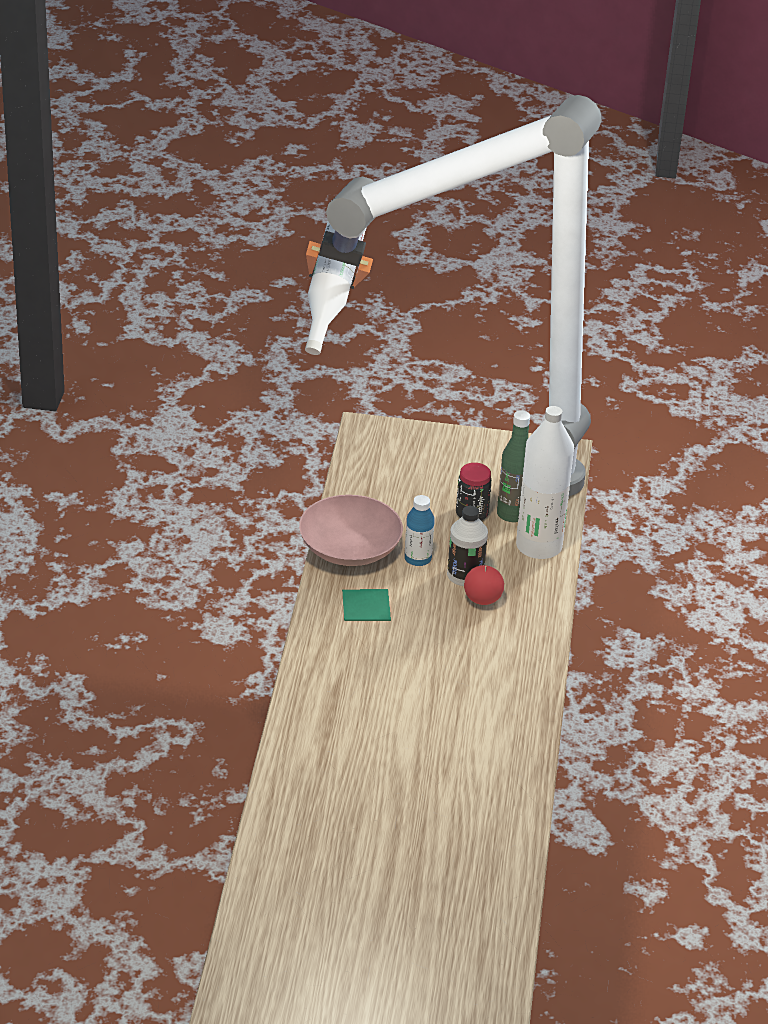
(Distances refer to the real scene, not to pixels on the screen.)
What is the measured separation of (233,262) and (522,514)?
83.60 inches

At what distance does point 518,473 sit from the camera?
173.96 inches

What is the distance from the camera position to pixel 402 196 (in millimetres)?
4202

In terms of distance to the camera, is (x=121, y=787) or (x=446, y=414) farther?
(x=446, y=414)

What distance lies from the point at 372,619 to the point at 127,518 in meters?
1.305

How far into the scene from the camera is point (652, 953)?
175.41 inches

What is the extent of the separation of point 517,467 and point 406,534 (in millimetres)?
250

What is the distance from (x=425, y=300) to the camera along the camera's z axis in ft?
20.263

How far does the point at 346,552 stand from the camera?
4.392 m

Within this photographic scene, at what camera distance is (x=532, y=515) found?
14.280 feet

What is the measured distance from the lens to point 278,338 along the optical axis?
600.8cm

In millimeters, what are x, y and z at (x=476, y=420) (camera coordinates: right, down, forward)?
(227, -224, 5768)

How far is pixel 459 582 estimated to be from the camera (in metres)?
4.334

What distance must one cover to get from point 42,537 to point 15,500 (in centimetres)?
15.2

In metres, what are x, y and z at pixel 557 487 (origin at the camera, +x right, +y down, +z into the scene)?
(0.317, -0.045, 4.308)

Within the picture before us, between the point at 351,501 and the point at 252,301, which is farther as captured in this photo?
the point at 252,301

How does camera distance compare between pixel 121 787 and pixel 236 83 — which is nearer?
pixel 121 787
